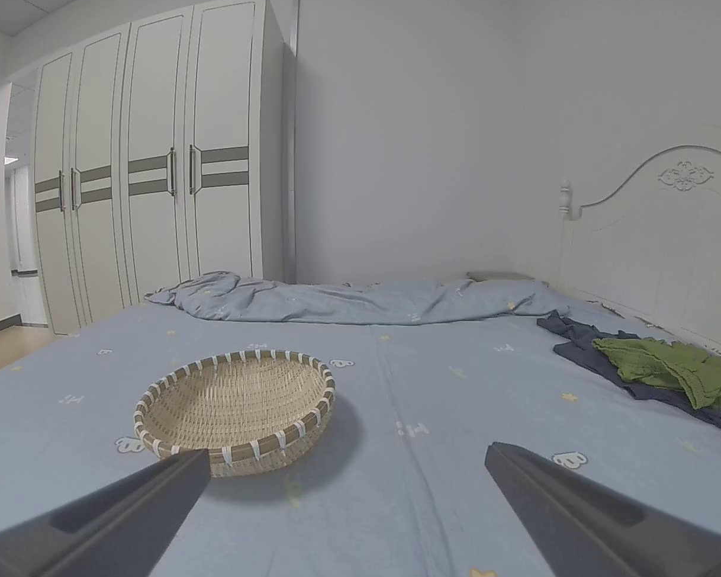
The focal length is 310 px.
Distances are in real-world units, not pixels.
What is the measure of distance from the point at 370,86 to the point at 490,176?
94.5 centimetres

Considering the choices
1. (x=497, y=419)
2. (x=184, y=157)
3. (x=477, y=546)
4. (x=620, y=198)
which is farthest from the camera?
(x=184, y=157)

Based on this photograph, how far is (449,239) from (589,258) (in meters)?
0.88

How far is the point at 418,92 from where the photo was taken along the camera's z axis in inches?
68.25

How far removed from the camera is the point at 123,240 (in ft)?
4.41

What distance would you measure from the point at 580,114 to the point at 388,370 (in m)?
1.60

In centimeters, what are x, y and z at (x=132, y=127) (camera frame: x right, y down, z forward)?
(-114.7, -84.2, 122.6)

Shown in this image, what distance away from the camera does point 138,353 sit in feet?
2.04

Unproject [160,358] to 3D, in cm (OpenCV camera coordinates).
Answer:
(-46.1, 15.9, 61.4)

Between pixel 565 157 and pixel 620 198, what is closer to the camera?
pixel 620 198

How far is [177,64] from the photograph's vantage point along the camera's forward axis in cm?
117.7

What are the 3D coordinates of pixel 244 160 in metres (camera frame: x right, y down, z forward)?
(-0.534, -0.601, 1.314)

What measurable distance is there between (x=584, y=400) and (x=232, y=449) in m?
0.59

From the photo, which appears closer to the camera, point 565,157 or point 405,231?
point 565,157

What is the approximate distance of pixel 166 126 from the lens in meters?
1.25

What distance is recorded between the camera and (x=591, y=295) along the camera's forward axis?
1.21 meters

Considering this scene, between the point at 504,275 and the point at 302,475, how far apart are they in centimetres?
183.3

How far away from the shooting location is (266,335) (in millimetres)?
786

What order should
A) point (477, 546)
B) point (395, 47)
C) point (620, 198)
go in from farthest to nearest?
point (395, 47) → point (620, 198) → point (477, 546)

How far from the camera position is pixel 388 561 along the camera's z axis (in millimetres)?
219

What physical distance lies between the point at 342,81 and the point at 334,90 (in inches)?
3.01

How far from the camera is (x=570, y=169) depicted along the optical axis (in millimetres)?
1349

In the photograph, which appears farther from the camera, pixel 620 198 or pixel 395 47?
pixel 395 47
